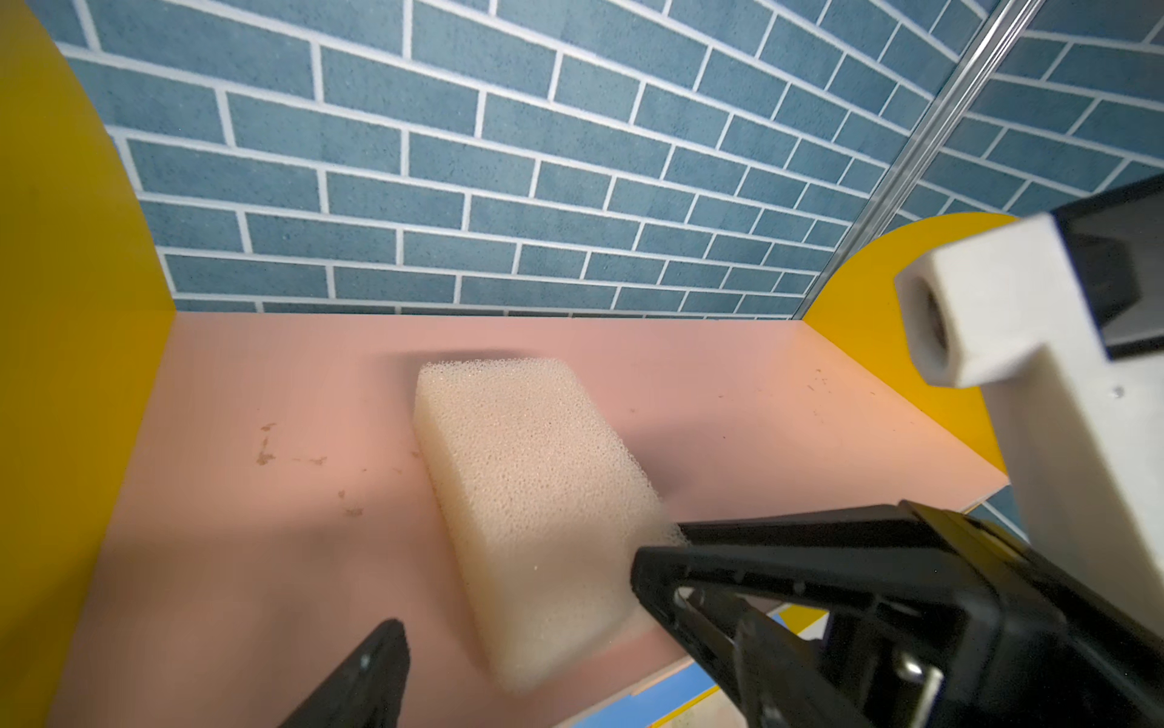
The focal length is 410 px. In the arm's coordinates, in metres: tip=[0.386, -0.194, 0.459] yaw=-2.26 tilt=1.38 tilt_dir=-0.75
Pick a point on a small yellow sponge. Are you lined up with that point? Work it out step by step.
Small yellow sponge: pixel (551, 509)
Where the gripper would land, going straight down: (526, 695)
Offset right in the picture: about 0.001 m
Offset up in the picture: about 0.043 m
Picture right, in the arm's axes = (cos(yaw), sin(yaw)) = (cos(-2.26), sin(-2.26)) = (-0.636, -0.772)
Picture up, in the arm's axes = (-sin(yaw), cos(yaw)) = (0.772, -0.636)
Move = offset right * picture right + offset up * picture up = 0.001 * (-0.636, -0.772) + 0.043 * (0.772, -0.636) = (0.033, -0.028) m
Goal = tip + move = (0.386, -0.194) + (0.033, -0.028) = (0.419, -0.222) m
Length of the move = sqrt(0.033^2 + (-0.028)^2) = 0.043 m
Lined up (within 0.02 m)? 0.043 >= 0.02, so no
